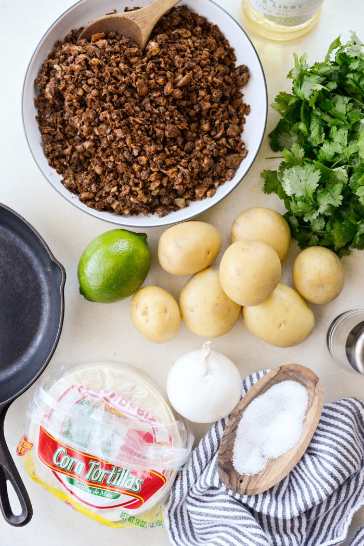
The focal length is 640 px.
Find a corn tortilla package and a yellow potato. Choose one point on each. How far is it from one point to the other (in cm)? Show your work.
Corn tortilla package: pixel (105, 443), depth: about 55.5 cm
Yellow potato: pixel (280, 318), depth: about 53.9 cm
Difference in the image plane: about 18.6 cm
Depth difference = 55.5 - 53.9 = 1.6 cm
Total distance = sqrt(difference in the image plane^2 + depth difference^2) = sqrt(18.6^2 + 1.6^2) = 18.7 cm
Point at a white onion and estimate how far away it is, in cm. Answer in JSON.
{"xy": [204, 385], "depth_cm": 53.8}
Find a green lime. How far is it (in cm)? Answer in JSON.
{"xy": [113, 266], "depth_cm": 52.7}
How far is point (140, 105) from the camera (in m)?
0.520
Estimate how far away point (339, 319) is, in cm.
57.4
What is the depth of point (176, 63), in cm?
51.9
